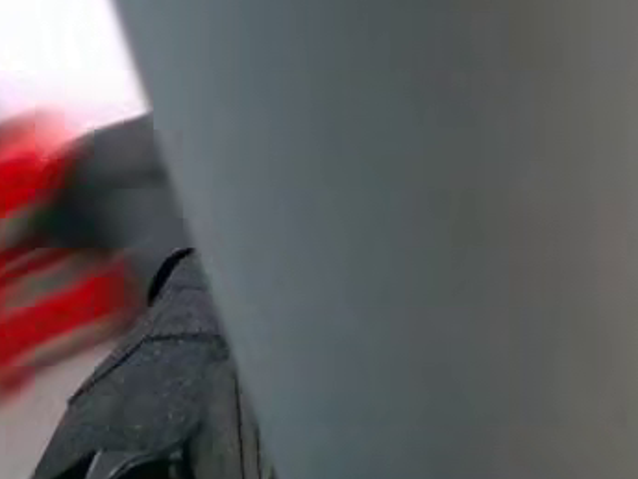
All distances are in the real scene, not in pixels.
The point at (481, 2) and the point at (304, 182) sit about 1.6 cm from each other.
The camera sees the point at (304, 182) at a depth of 4.6 cm.
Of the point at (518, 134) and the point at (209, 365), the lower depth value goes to the point at (518, 134).
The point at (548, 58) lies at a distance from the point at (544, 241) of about 1.1 cm.
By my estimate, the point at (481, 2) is 3.7 cm from the camera.
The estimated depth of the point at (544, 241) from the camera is 4.4 cm.
